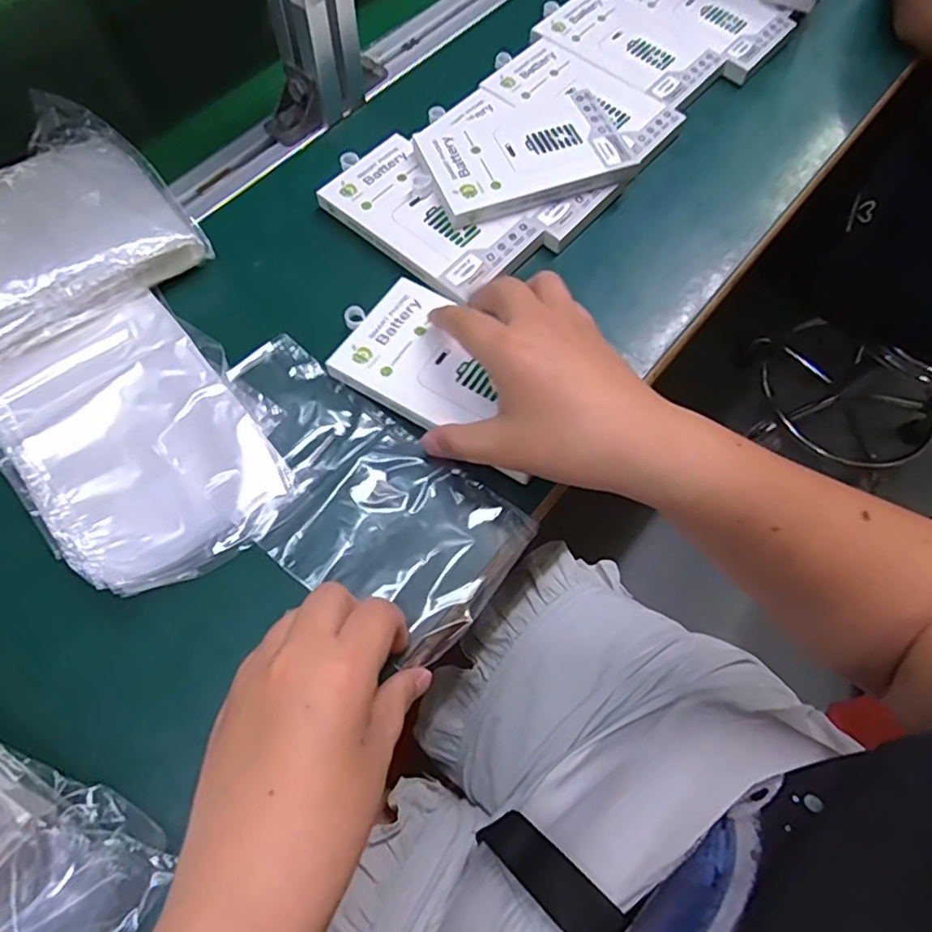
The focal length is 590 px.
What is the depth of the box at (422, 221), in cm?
39.4
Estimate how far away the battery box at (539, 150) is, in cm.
40.5
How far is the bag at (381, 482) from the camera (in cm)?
31.9
